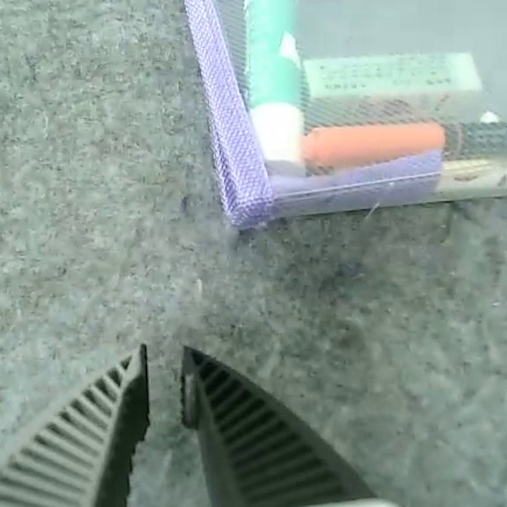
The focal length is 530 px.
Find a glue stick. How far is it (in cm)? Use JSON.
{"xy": [271, 66], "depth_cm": 17.8}
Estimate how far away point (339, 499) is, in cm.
8.3
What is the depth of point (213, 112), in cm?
17.1
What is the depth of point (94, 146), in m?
0.18
